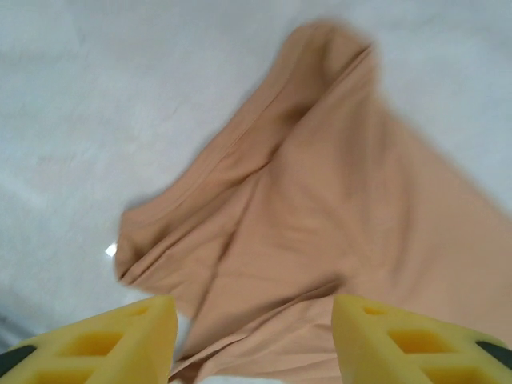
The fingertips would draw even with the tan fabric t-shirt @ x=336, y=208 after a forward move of 127 mm.
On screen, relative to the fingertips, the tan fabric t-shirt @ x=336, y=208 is higher.
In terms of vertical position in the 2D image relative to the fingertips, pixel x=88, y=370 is further down.
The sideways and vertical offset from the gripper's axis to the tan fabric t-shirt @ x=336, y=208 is 60 mm to the right and 35 mm down.
